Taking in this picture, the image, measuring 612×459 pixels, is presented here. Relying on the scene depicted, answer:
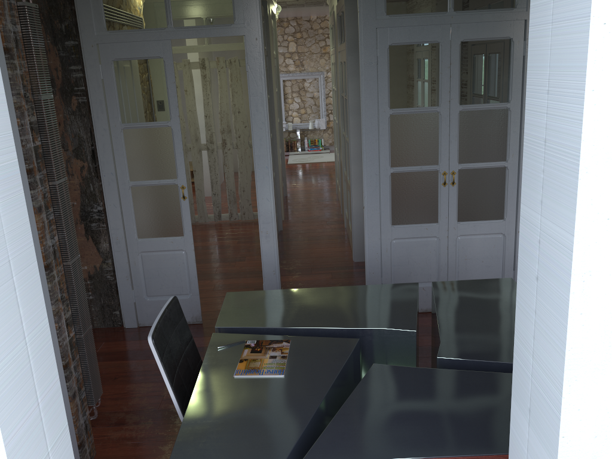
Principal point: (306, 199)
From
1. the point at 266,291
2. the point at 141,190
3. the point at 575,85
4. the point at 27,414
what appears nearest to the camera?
the point at 575,85

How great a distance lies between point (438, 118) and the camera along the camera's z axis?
3848 millimetres

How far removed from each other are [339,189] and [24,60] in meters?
5.54

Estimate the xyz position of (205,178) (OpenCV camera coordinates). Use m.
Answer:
(-1.60, -0.34, 8.45)

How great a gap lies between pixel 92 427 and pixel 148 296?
1.26 metres

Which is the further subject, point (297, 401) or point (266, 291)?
point (266, 291)

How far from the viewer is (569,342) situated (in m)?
1.09

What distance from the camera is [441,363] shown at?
7.78ft

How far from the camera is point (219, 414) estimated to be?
206 centimetres

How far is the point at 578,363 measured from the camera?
1.10 m

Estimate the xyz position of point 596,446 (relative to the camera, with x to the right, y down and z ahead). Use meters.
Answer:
(0.63, 0.54, 1.15)

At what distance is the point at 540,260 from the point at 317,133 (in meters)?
11.5

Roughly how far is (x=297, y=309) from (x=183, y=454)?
1.16 m

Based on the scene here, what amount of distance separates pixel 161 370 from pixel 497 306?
1.74 meters

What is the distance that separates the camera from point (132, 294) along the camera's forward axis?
13.6 ft

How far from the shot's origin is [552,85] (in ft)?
2.82

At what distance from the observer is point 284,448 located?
1855 mm

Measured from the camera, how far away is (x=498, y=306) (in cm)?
281

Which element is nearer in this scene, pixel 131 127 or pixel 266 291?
pixel 266 291

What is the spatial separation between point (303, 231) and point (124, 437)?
3.74m

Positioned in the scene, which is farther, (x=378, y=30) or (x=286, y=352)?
(x=378, y=30)

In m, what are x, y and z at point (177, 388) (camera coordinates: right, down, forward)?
(-0.55, 0.80, 2.25)

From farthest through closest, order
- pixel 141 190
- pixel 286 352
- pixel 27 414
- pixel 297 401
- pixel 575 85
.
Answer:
pixel 141 190 → pixel 286 352 → pixel 297 401 → pixel 27 414 → pixel 575 85
